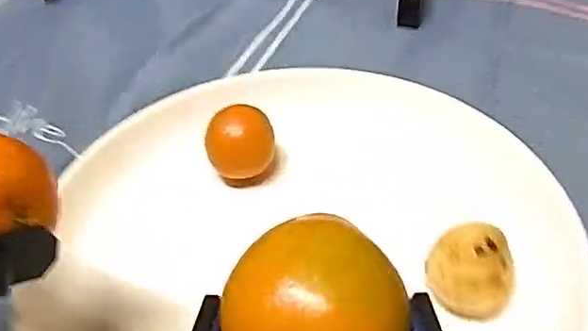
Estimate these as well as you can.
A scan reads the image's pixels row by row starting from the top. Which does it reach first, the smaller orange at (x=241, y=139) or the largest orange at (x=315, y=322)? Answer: The smaller orange
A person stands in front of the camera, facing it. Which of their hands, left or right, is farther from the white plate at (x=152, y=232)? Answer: Left
